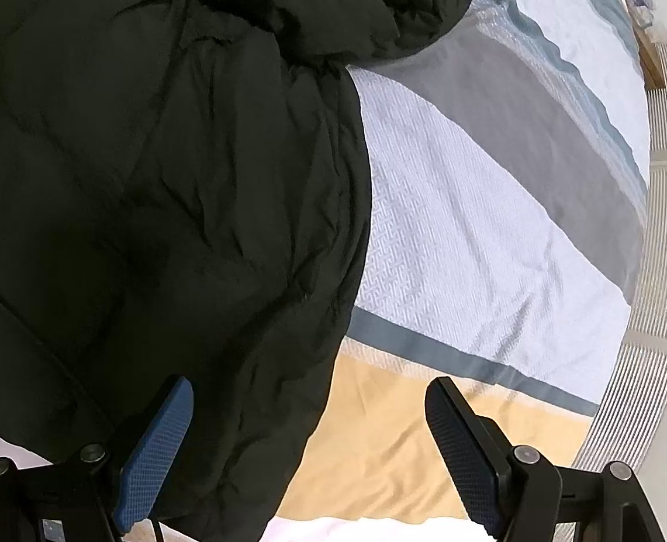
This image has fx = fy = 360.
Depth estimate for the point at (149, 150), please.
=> The point at (149, 150) sits about 16.4 centimetres away.
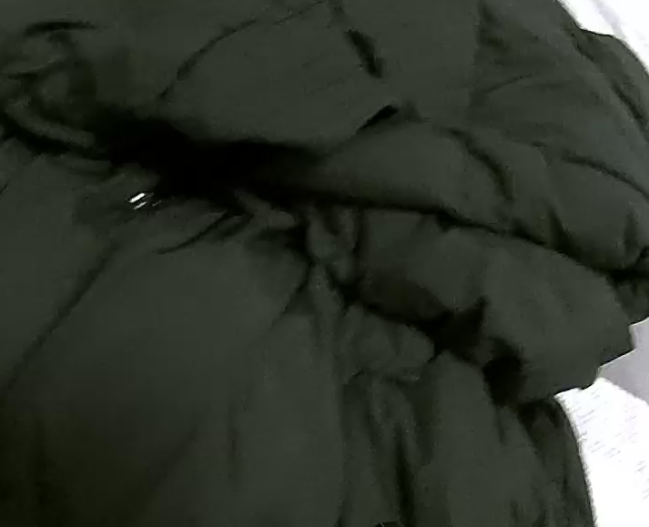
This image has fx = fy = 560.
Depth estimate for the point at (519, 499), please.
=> The point at (519, 499) sits about 20.5 centimetres away.
